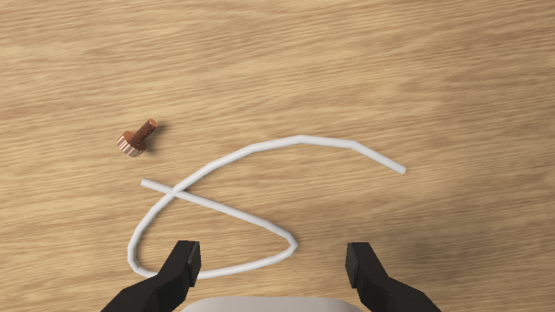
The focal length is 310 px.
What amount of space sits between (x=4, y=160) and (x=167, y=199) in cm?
12.8

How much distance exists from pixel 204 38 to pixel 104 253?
0.202 m

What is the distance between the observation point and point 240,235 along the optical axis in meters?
0.261

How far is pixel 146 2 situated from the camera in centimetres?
20.2

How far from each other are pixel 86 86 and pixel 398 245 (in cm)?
27.7

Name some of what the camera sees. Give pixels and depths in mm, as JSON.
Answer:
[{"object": "bolt", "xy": [135, 141], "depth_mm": 219}]

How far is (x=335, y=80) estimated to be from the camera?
219 millimetres

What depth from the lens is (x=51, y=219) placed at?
10.01 inches

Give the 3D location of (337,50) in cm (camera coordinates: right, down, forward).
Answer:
(4.1, -7.3, 21.3)

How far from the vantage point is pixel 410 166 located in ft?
0.793

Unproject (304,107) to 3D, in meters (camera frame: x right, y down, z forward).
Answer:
(0.020, -0.035, 0.226)

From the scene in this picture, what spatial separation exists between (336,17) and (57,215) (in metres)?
0.266

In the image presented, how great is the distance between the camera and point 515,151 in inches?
9.38

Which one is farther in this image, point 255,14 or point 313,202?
point 313,202

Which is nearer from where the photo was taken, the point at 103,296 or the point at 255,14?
the point at 255,14

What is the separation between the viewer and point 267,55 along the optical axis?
0.700 ft

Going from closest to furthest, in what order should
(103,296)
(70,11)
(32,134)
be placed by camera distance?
(70,11) → (32,134) → (103,296)

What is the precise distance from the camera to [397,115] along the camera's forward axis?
0.749 ft
